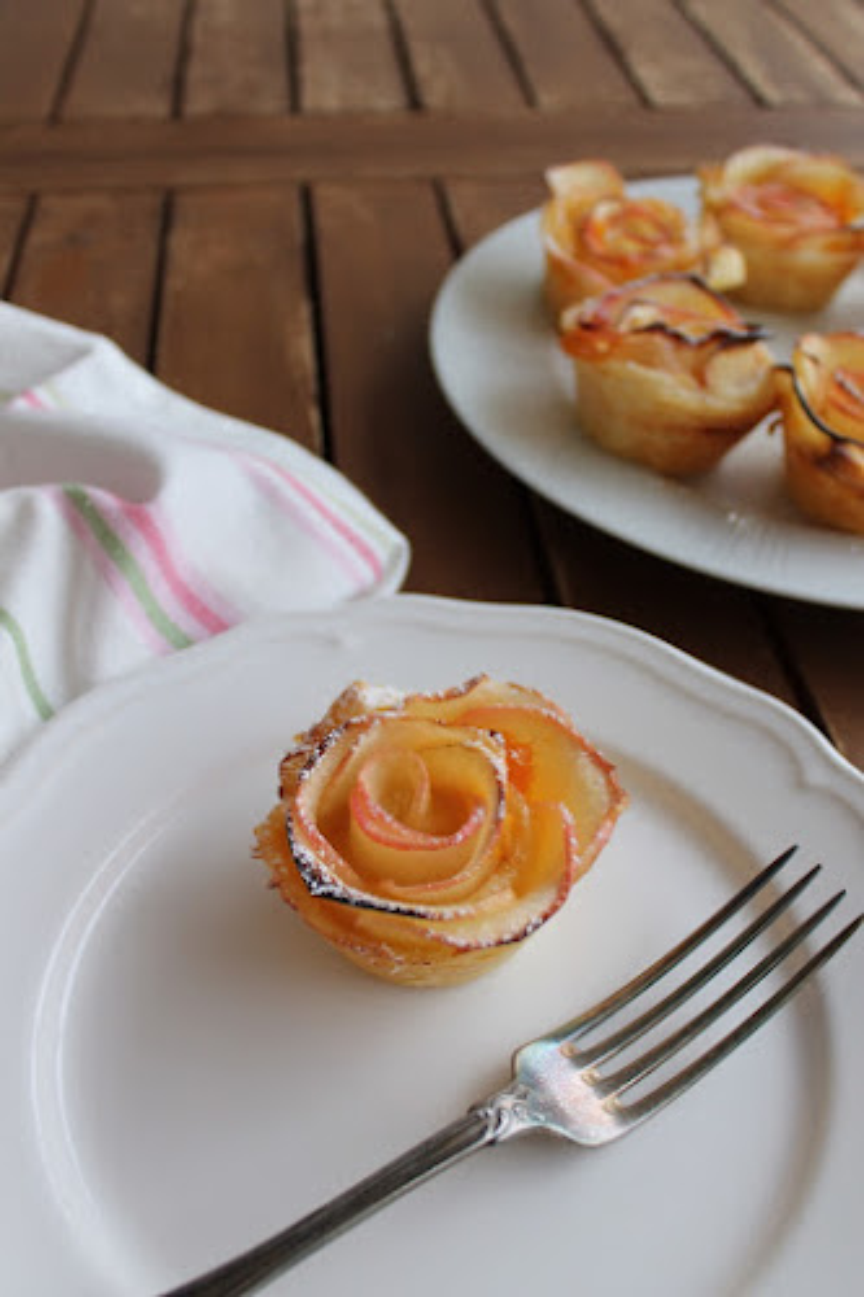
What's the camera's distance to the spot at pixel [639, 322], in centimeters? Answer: The distance between the lens and the spot at pixel [639, 322] is 53.8 cm.
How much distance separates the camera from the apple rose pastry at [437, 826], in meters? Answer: Relative to the camera, the apple rose pastry at [437, 826] sits at a depth of 0.388 m.
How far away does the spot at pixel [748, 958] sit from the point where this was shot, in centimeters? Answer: The camera is separated from the spot at pixel [748, 958] by 39.5 cm.
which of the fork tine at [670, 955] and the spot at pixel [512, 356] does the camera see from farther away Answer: Of the fork tine at [670, 955] and the spot at pixel [512, 356], the more distant from the viewpoint is the spot at pixel [512, 356].
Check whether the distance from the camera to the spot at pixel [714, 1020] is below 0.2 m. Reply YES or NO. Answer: NO.
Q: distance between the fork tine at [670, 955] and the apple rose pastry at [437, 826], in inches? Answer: Going straight from the fork tine at [670, 955] to the apple rose pastry at [437, 826] covers 2.0 in.
